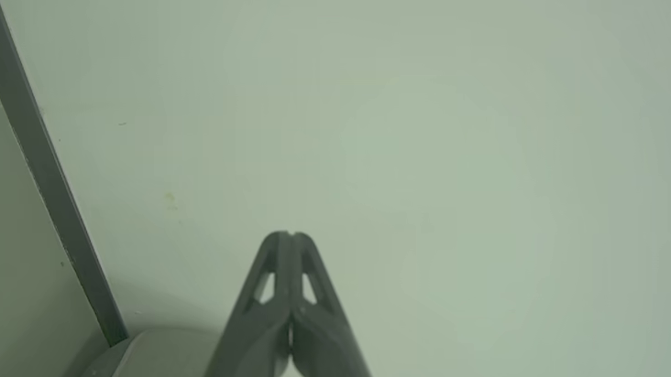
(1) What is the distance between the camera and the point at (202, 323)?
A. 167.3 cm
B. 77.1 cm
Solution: B
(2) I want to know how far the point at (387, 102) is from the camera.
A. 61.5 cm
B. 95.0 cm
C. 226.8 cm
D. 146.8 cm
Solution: A
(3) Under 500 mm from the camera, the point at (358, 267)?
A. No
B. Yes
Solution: A
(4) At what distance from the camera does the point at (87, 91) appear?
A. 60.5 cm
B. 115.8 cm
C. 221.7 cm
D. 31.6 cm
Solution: A
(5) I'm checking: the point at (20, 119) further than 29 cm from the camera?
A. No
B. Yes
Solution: B
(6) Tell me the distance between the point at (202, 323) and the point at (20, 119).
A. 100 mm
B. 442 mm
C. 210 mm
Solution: B
